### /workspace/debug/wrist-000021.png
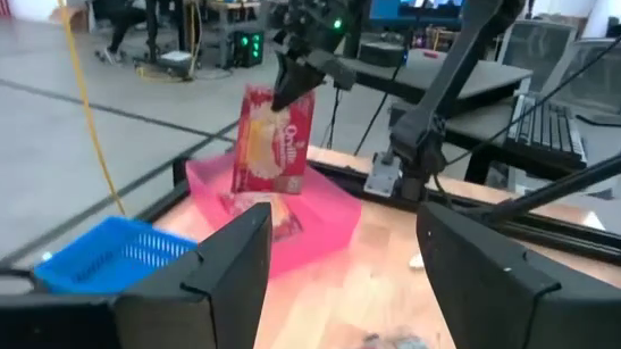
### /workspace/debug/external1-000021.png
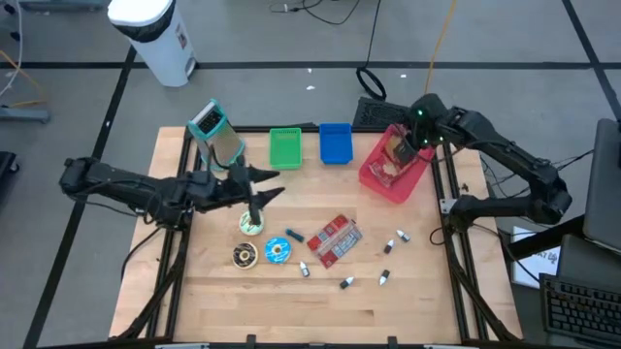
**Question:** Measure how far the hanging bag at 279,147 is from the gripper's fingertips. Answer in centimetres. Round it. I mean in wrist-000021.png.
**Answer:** I estimate 40 cm.

